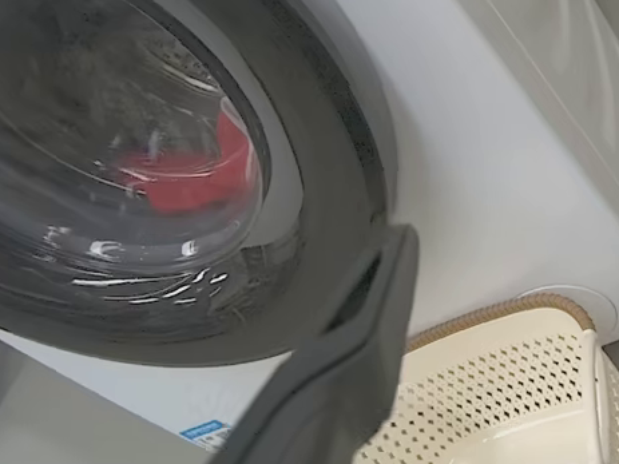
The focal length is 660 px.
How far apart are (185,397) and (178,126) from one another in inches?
12.63

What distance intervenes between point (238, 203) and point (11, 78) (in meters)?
0.215

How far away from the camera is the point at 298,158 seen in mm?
478

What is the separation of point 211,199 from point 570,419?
41.1 cm

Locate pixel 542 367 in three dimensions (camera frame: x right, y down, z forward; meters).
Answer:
(0.220, 0.135, 0.615)

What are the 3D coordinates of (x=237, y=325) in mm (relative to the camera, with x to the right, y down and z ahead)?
(-61, 86, 661)

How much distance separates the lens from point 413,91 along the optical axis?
0.463 metres

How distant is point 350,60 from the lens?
433 mm

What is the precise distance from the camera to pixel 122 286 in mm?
712

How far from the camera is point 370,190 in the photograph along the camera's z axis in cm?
47.4

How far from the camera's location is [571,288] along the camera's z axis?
0.566 m

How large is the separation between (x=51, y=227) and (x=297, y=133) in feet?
1.110

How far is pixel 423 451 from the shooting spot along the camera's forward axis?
713 mm

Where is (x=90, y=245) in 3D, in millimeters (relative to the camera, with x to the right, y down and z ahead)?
(-196, 11, 714)

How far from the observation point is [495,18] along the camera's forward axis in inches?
17.86

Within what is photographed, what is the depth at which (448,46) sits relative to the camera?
431 mm
